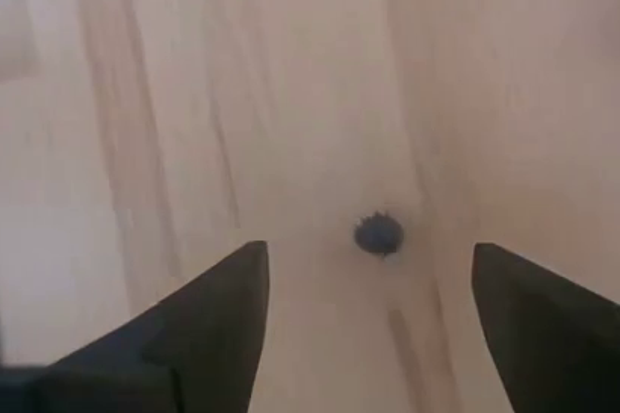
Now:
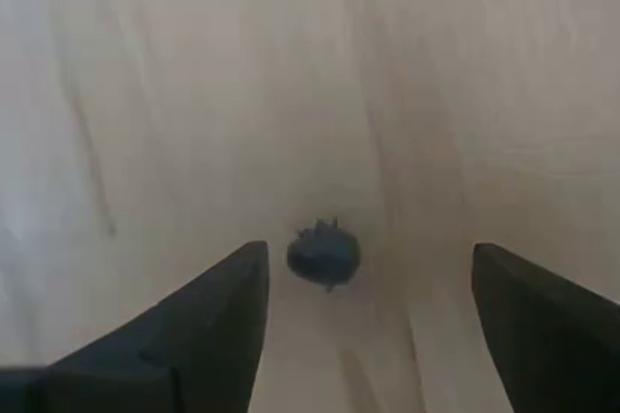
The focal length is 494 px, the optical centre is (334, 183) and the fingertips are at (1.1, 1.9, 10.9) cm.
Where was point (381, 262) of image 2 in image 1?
[417, 240]
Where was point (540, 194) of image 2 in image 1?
[527, 195]
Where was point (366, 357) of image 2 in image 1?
[408, 314]
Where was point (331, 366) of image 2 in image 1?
[381, 322]
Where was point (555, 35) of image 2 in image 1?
[531, 87]
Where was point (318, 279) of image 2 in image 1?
[374, 252]
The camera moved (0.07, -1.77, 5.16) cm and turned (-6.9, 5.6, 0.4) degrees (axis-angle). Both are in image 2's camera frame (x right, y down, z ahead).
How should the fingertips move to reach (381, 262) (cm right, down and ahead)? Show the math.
Match in image 1: (417, 240)
Lens distortion: small
Without the rotation = (417, 240) rotated by (6.9, -5.6, -0.4) degrees = (368, 180)
Parallax in y = 180 - 262 = -82 px
Pixels from centre = 180 - 183 = -3 px
Depth = (focal length * move down - pixels from centre * move ahead) / parallax = (494 * (-1.77) - (-3) * 5.16) / (-82) = (-874.38 - (-15.48)) / (-82) = -858.9 / (-82) = 10.5 cm
Right of the camera = (x - centre x) * depth / focal length = (381 - 334) * 10.5 / 494 = 1.0 cm
Down from the camera = (y - centre y) * depth / focal length = (262 - 183) * 10.5 / 494 = 1.7 cm
From the fingertips = (right, down, depth) - fingertips = (1.0, 1.7, 10.5) - (1.1, 1.9, 10.9) = (-0.1, -0.2, -0.4) cm
Between the fingers? yes
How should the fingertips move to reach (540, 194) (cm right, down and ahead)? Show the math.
Match in image 1: (527, 195)
Lens distortion: small
Without the rotation = (527, 195) rotated by (6.9, -5.6, -0.4) degrees = (474, 135)
Parallax in x = 474 - 540 = -66 px
Pixels from centre = 474 - 334 = 140 px
Depth = (focal length * move right - pixels from centre * move ahead) / parallax = (494 * 0.07 - 140 * 5.16) / (-66) = (34.58 - 722.4) / (-66) = -687.82 / (-66) = 10.4 cm
Right of the camera = (x - centre x) * depth / focal length = (540 - 334) * 10.4 / 494 = 4.3 cm
Down from the camera = (y - centre y) * depth / focal length = (194 - 183) * 10.4 / 494 = 0.2 cm
From the fingertips = (right, down, depth) - fingertips = (4.3, 0.2, 10.4) - (1.1, 1.9, 10.9) = (3.2, -1.7, -0.5) cm
Between the fingers? maybe
